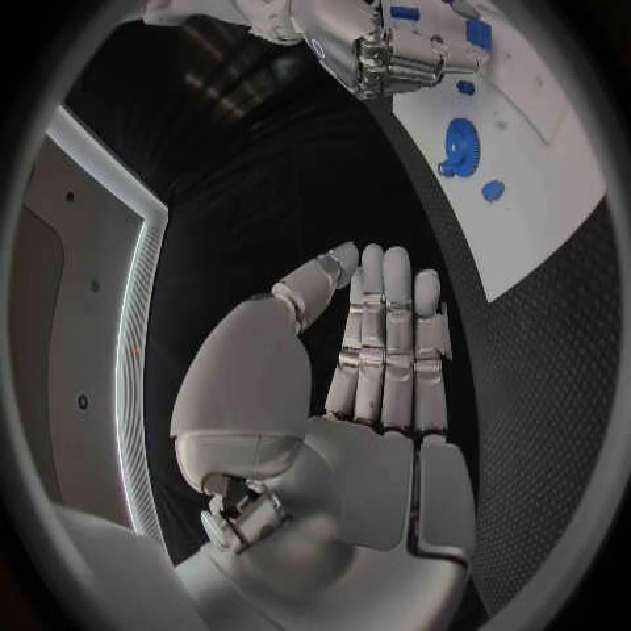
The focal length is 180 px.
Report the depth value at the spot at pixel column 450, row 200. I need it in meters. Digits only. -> 0.200
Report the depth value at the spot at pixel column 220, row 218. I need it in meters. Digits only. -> 0.952
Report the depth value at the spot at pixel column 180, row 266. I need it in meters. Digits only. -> 0.982
